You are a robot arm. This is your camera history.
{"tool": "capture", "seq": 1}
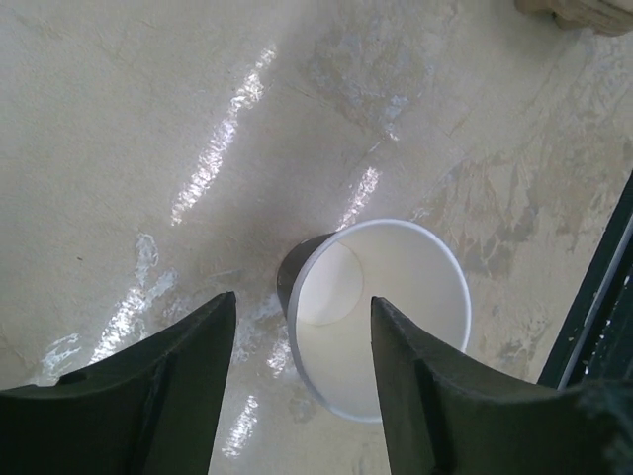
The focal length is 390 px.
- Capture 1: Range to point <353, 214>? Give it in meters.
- 0.28 m
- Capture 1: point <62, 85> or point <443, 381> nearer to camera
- Point <443, 381>
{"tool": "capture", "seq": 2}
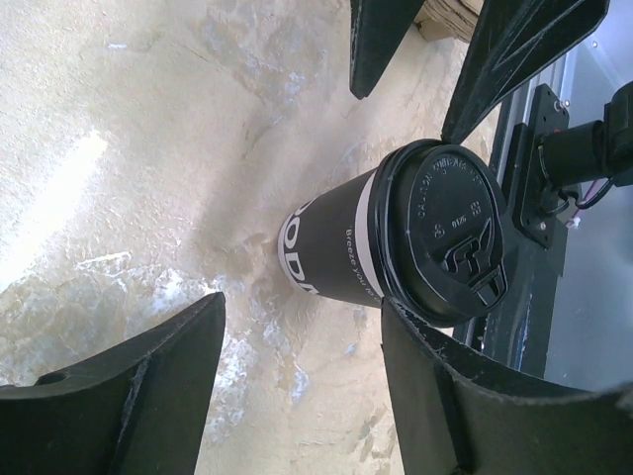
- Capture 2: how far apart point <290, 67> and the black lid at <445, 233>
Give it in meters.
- 0.18 m
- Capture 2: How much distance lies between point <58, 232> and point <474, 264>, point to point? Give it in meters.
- 0.20 m
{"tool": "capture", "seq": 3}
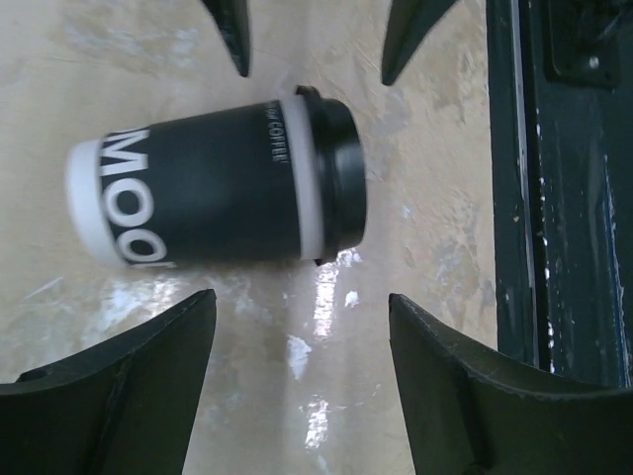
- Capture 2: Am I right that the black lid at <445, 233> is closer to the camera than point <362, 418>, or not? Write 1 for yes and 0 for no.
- 1
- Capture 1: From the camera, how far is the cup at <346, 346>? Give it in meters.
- 0.27 m
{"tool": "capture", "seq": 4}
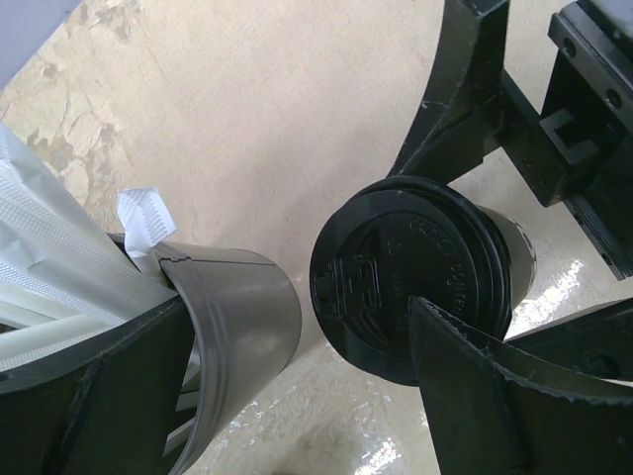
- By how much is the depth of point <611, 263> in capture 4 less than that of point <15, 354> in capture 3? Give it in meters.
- 0.03 m
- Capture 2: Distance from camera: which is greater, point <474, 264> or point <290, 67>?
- Point <290, 67>
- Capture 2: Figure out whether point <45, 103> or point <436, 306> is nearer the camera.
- Point <436, 306>
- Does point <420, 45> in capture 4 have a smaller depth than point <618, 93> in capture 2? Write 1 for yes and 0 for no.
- 1
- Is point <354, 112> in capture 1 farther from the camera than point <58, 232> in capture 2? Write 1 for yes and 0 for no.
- 1
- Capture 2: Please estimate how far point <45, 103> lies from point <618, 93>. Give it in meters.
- 0.48 m
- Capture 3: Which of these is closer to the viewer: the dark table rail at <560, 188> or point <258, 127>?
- Point <258, 127>
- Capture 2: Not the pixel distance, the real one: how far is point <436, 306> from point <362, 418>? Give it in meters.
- 0.16 m
